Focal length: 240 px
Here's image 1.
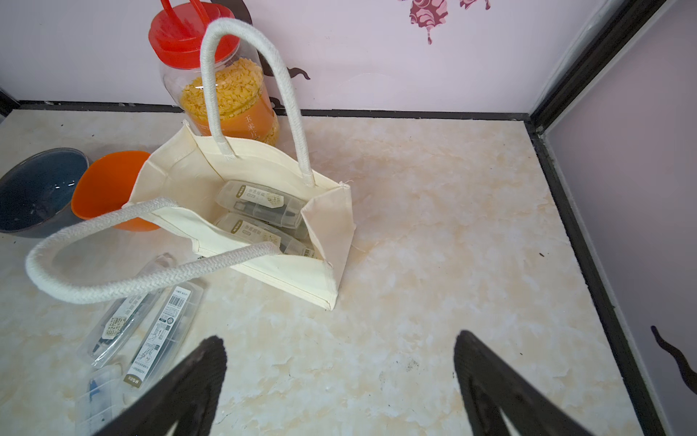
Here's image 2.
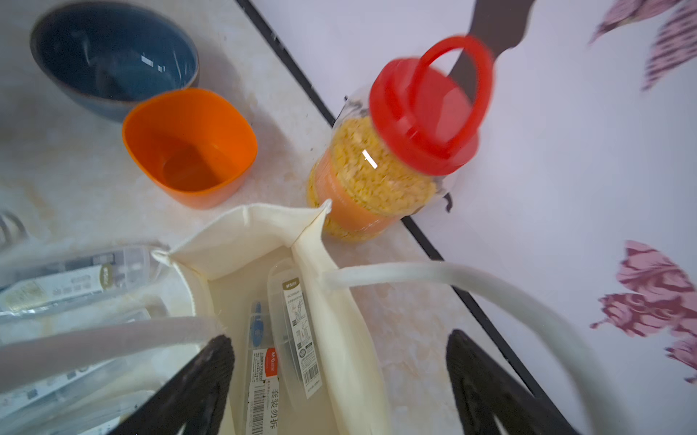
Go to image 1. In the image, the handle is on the left.
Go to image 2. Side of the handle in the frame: right.
